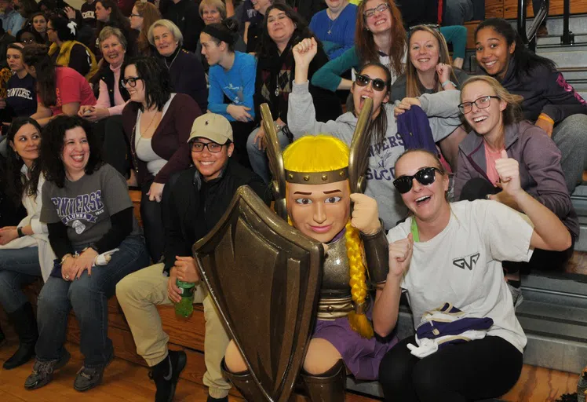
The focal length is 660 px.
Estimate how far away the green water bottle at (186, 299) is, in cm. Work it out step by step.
Endpoints: (186, 281), (182, 317)
True size ≈ 16.5 cm
Size in the image = √((186 - 182)² + (317 - 281)²) = 36 px
Distance from the camera = focal length · true size / size in the image = 660 · 16.5 / 36 = 302.5 cm
